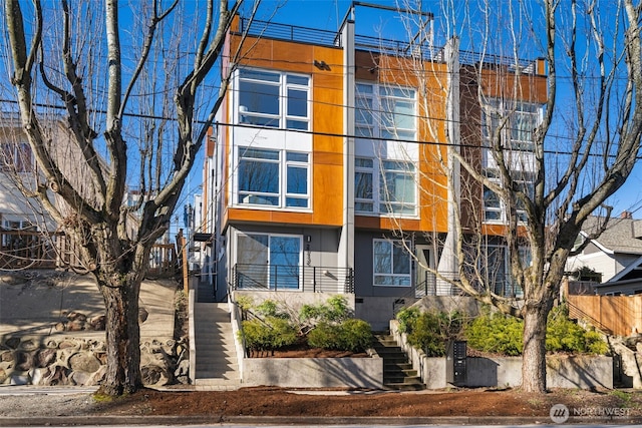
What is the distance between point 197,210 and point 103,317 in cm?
2797

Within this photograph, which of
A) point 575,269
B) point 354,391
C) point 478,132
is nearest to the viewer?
point 354,391

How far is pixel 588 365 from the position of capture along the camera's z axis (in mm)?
19531

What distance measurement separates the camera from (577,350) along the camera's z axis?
20.1m

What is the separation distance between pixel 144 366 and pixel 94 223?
7122mm

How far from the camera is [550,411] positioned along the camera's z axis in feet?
41.9

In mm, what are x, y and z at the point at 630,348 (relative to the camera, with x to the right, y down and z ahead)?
(9856, 4281, 21844)

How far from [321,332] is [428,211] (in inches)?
310

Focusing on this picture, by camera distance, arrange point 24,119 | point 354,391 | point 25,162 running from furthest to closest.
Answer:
point 354,391
point 25,162
point 24,119

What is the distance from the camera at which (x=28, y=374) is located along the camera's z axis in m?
17.5

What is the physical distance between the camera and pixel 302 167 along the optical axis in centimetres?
2470

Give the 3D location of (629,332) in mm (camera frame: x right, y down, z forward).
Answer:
(10955, 4204, 24359)

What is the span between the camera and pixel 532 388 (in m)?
13.8

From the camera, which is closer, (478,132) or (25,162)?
(25,162)

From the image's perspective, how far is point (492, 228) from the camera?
25.2 meters

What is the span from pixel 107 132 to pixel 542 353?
9353 mm

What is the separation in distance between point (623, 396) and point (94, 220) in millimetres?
11442

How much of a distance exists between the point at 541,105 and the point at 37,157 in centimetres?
2038

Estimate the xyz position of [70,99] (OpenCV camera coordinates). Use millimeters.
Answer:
(-4156, -1899, 11391)

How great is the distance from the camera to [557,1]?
14.4m

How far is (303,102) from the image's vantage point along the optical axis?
25.1m

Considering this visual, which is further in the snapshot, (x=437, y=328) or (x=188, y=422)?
(x=437, y=328)

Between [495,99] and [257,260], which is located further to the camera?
[257,260]
